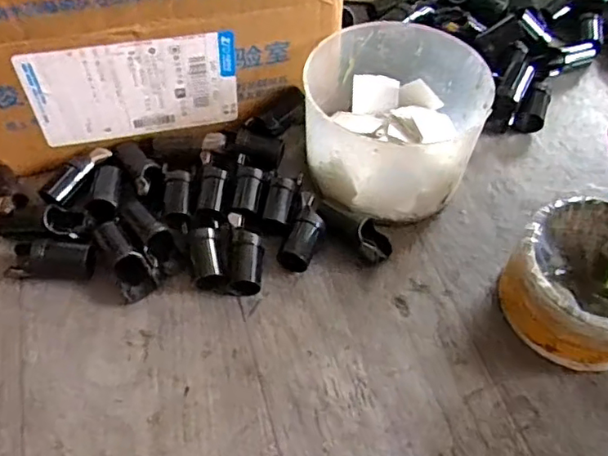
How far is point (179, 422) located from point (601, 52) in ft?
1.432

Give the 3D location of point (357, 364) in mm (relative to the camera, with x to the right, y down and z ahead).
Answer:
(30, 77, 326)

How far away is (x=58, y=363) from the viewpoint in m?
0.324

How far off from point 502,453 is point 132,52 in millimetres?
307

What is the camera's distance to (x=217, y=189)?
14.81 inches

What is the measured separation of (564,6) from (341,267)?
32.5cm

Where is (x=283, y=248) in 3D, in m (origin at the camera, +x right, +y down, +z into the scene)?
(-0.013, 0.013, 0.350)

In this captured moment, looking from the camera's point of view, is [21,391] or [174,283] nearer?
[21,391]

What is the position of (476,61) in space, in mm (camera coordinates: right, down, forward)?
(110, -105, 365)

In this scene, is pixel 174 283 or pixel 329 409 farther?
pixel 174 283

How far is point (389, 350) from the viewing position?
1.083 ft

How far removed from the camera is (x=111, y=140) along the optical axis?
39.7 cm

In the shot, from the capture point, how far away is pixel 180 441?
0.300 meters

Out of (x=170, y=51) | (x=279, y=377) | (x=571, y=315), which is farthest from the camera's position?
(x=170, y=51)

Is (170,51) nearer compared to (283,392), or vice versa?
(283,392)

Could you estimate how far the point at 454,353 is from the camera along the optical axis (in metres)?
0.330

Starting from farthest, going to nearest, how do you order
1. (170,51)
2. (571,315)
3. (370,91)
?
(370,91), (170,51), (571,315)

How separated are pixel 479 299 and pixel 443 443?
0.299 ft

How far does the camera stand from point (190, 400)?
313 mm

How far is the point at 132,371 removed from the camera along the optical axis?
12.69 inches

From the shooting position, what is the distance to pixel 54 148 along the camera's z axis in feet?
1.276

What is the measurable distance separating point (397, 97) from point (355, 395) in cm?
21.9
